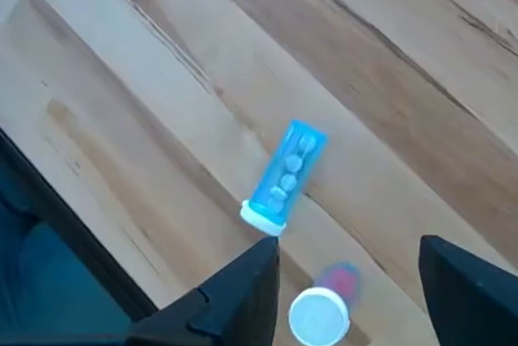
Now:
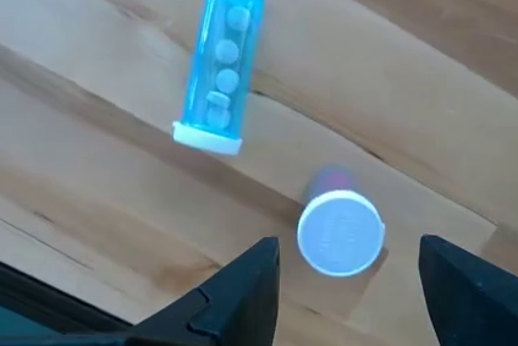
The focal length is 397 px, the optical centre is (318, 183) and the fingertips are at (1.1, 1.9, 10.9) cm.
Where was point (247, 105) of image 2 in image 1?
[297, 202]
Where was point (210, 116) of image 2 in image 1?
[269, 203]
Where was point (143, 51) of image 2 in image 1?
[241, 148]
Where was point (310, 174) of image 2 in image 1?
[327, 264]
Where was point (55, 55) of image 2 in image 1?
[188, 135]
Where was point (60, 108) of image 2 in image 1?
[180, 169]
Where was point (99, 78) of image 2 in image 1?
[209, 157]
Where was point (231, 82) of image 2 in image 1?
[290, 184]
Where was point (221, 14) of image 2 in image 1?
[296, 137]
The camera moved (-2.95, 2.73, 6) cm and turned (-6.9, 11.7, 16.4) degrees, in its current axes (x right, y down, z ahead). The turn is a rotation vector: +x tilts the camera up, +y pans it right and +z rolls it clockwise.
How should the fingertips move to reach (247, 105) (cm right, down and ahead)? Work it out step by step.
Match in image 1: (297, 202)
Lens distortion: small
Corrected for the turn = (297, 202) rotated by (6.9, -11.7, -16.4) degrees = (214, 172)
Parallax in y = 172 - 105 = 67 px
Pixels from centre = 172 - 183 = -11 px
Depth = (focal length * move down - pixels from centre * move ahead) / parallax = (397 * 2.73 - (-11) * 6) / 67 = (1083.81 - (-66)) / 67 = 1149.81 / 67 = 17.2 cm
Right of the camera = (x - centre x) * depth / focal length = (247 - 318) * 17.2 / 397 = -3.1 cm
Down from the camera = (y - centre y) * depth / focal length = (105 - 183) * 17.2 / 397 = -3.4 cm
From the fingertips = (right, down, depth) - fingertips = (-3.1, -3.4, 17.2) - (1.1, 1.9, 10.9) = (-4.2, -5.3, 6.3) cm
Between the fingers? no
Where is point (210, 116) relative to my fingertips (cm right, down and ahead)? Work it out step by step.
Match in image 1: (269, 203)
Lens distortion: small
Corrected for the turn = (269, 203) rotated by (6.9, -11.7, -16.4) degrees = (186, 181)
Parallax in y = 181 - 116 = 65 px
Pixels from centre = 181 - 183 = -2 px
Depth = (focal length * move down - pixels from centre * move ahead) / parallax = (397 * 2.73 - (-2) * 6) / 65 = (1083.81 - (-12)) / 65 = 1095.81 / 65 = 16.9 cm
Right of the camera = (x - centre x) * depth / focal length = (210 - 318) * 16.9 / 397 = -4.6 cm
Down from the camera = (y - centre y) * depth / focal length = (116 - 183) * 16.9 / 397 = -2.9 cm
From the fingertips = (right, down, depth) - fingertips = (-4.6, -2.9, 16.9) - (1.1, 1.9, 10.9) = (-5.7, -4.8, 6.0) cm
Between the fingers? no
